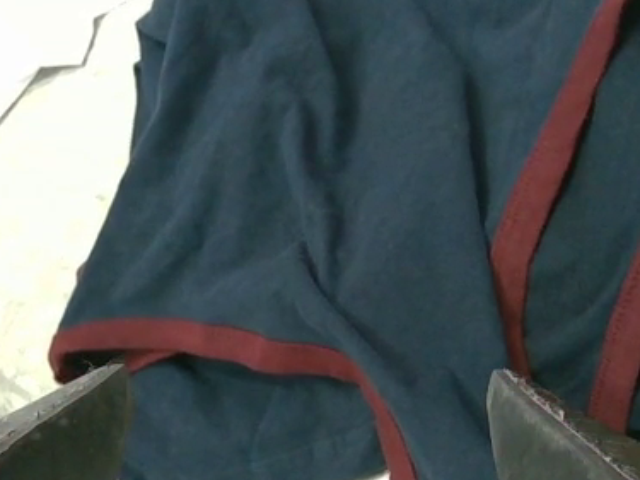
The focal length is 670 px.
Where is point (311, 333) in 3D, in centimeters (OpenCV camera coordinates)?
(-0.4, 4.3, 30.3)

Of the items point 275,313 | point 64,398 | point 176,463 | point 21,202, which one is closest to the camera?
point 64,398

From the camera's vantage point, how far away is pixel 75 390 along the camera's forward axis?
4.84 inches

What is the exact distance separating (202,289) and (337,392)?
3.47 inches

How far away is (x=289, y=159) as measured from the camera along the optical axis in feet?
1.096

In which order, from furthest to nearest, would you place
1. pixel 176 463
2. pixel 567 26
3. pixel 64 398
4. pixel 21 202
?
pixel 21 202
pixel 176 463
pixel 567 26
pixel 64 398

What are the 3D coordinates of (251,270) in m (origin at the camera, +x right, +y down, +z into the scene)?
(-0.033, 0.015, 0.330)

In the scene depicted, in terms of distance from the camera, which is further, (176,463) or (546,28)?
(176,463)

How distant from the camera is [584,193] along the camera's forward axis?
25.4 centimetres

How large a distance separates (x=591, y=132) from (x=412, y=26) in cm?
12.2

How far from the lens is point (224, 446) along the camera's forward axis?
1.075 feet

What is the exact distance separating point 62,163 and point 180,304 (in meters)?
0.189

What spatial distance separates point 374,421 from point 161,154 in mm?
185

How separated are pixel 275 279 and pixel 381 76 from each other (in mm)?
113

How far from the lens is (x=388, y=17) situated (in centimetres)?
34.7

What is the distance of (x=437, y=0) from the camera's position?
0.341 metres

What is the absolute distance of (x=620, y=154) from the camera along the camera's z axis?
0.792ft

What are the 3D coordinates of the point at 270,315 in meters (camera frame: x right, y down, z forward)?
(-0.023, 0.036, 0.314)

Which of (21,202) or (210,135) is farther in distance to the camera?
(21,202)

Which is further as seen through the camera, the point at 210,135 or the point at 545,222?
the point at 210,135

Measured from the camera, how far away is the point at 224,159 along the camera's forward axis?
13.69 inches

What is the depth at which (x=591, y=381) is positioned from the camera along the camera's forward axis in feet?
0.831

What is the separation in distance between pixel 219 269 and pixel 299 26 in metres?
0.131
